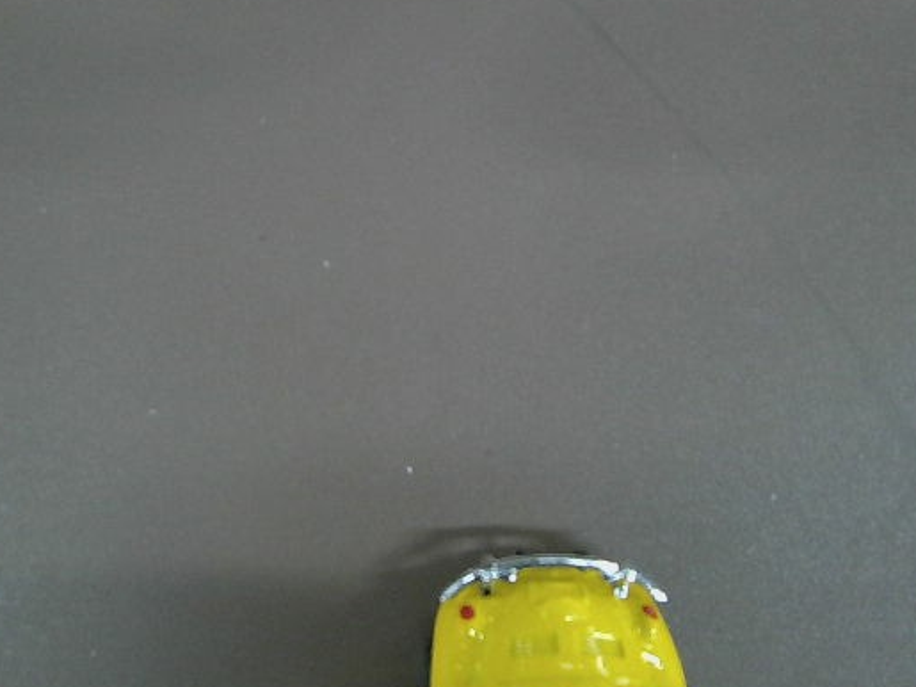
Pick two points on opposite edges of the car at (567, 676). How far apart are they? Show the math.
Actual span ≈ 4.6 cm
Edge pixels: (429, 676), (683, 676)
Span in the image = 683 − 429 = 254 px
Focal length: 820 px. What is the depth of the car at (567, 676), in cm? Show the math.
Distance = focal length × actual span ÷ span in the image = 820 × 4.6 ÷ 254 = 14.9 cm
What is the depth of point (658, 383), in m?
0.172
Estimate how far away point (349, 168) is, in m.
0.169
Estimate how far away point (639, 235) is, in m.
0.172
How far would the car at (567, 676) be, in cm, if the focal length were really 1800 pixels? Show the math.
Distance = focal length × actual span ÷ span in the image = 1800 × 4.6 ÷ 254 = 32.6 cm
